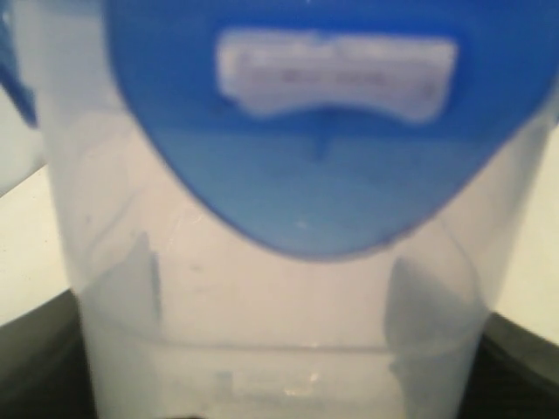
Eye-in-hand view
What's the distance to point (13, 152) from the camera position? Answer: Around 511 mm
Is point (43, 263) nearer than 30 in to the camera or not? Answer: Yes
